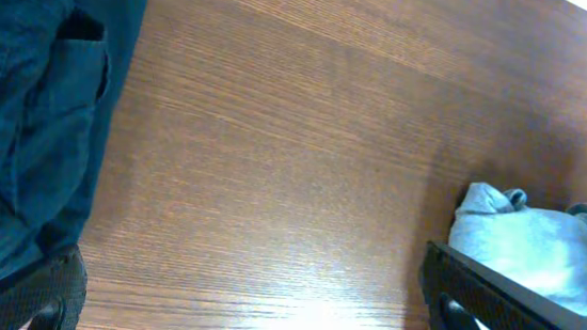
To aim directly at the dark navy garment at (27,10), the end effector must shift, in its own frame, up.
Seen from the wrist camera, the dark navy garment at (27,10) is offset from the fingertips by 119 millimetres to the left.
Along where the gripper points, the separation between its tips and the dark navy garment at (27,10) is 119 millimetres.
